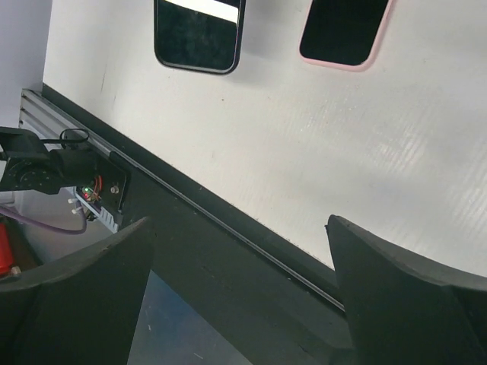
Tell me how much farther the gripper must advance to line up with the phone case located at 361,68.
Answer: 17 centimetres.
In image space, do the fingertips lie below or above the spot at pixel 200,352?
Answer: Above.
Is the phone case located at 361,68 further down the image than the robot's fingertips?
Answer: No.
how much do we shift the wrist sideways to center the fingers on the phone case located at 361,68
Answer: Right 11 centimetres.
